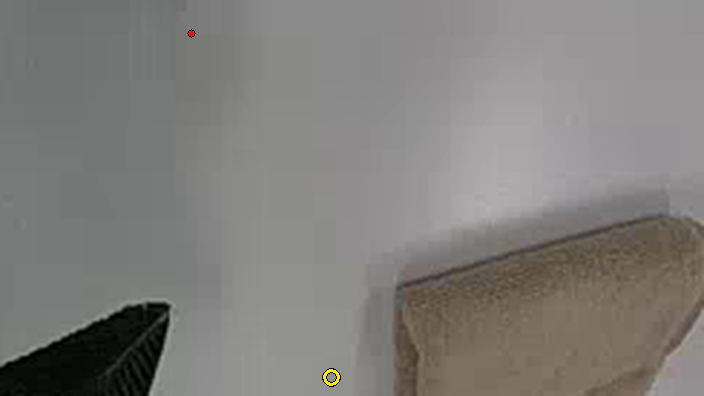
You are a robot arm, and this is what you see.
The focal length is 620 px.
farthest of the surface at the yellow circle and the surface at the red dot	the surface at the yellow circle
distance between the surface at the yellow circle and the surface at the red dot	0.183 m
